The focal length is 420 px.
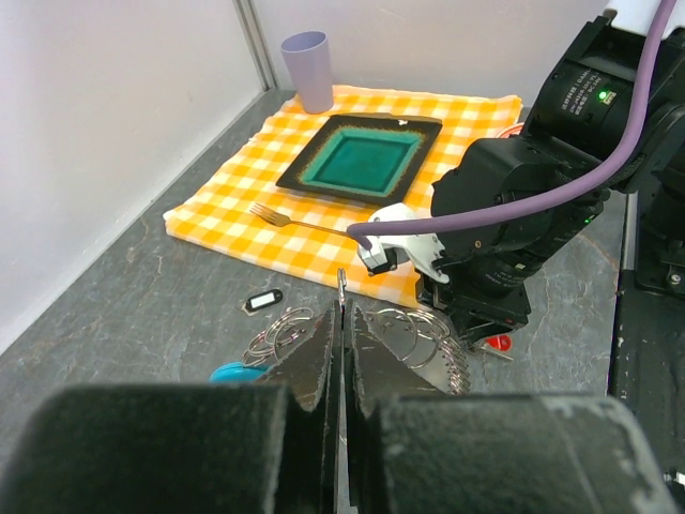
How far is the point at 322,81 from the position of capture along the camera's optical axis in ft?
2.540

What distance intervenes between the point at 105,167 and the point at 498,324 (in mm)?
634

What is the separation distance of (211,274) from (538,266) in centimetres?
43.0

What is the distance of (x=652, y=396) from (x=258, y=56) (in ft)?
2.987

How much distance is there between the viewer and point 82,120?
62.3 centimetres

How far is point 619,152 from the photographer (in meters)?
0.210

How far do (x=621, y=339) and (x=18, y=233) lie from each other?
761 mm

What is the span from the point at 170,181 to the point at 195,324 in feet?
1.119

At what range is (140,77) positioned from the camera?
69.0cm

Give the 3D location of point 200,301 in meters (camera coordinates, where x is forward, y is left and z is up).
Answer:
(0.557, 0.197, -0.057)

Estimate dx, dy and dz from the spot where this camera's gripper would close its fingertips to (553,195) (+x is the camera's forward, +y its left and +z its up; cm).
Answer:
(5.9, -10.4, 5.0)

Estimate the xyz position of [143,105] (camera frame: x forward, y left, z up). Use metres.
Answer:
(0.705, 0.346, 0.259)

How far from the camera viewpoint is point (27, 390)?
513 mm

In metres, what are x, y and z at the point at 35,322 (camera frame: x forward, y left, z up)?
(0.586, 0.442, -0.091)

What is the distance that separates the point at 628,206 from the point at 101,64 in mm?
773

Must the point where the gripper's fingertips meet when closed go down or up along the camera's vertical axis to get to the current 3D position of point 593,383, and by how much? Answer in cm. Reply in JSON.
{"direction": "down", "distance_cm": 10.3}

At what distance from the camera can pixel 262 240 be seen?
60.4 centimetres

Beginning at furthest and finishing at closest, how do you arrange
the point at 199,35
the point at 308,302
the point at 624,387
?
1. the point at 199,35
2. the point at 308,302
3. the point at 624,387

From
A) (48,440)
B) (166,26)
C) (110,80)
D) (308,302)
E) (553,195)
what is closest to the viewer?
(48,440)

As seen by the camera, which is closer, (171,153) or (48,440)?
(48,440)

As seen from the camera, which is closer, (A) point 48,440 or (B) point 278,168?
(A) point 48,440

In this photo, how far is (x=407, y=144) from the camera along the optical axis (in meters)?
0.677

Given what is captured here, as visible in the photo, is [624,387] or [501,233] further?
[624,387]

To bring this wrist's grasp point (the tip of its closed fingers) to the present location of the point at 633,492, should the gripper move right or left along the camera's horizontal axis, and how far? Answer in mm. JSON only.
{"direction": "right", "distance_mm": 21}

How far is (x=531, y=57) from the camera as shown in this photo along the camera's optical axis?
69.3 cm

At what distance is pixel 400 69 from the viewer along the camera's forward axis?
2.655ft

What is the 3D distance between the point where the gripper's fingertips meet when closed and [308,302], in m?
0.379
